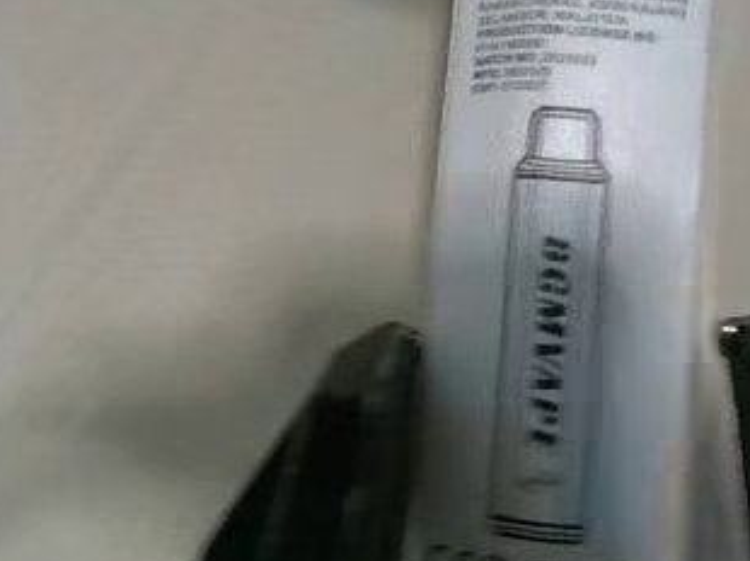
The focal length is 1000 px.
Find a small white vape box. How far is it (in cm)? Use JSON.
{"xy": [577, 221], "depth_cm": 10.2}
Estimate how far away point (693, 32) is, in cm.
10.9
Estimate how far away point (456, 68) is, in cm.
11.7
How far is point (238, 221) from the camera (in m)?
0.143
